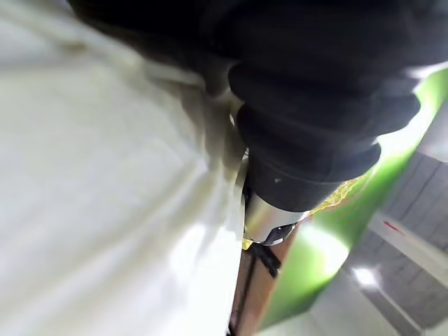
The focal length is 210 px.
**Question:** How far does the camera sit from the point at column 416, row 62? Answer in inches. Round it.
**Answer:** 3

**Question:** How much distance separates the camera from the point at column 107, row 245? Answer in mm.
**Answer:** 118

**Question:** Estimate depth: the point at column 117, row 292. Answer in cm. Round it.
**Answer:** 11

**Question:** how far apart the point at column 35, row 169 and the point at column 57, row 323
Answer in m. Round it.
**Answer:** 0.07

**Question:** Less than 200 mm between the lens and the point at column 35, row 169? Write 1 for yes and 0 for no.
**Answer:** 1

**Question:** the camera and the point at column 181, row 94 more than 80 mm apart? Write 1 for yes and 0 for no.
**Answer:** 1

